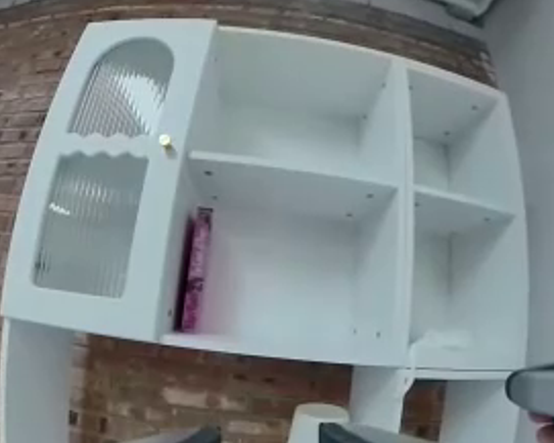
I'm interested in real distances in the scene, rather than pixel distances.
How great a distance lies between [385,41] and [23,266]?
4.294ft

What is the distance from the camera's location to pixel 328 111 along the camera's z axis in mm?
852

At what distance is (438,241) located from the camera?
0.790 metres

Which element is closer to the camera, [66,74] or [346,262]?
[66,74]

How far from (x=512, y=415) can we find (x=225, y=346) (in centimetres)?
58.4

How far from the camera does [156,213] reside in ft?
1.586

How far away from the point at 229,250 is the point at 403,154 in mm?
436

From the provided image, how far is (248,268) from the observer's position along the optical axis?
2.371 feet

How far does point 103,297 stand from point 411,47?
1.311m

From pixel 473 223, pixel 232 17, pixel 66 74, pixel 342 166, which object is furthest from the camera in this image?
pixel 232 17

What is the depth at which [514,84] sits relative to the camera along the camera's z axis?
102.9 centimetres

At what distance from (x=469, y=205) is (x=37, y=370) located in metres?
0.937

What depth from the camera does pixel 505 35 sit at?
107.7cm

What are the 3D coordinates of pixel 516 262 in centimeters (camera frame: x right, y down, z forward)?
(50.2, 6.5, 55.1)

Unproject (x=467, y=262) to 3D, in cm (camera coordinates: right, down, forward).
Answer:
(48.1, 8.8, 70.6)

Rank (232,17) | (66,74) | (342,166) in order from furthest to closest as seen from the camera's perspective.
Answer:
(232,17)
(342,166)
(66,74)

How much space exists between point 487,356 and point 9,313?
2.971ft

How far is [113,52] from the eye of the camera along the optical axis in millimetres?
594

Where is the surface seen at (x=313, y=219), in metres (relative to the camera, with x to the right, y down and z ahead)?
(0.092, -0.006, 0.776)

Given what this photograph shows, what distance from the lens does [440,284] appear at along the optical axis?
756 millimetres

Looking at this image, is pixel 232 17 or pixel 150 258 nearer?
pixel 150 258

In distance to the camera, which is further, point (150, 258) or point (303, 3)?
point (303, 3)

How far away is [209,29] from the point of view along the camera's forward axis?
610mm
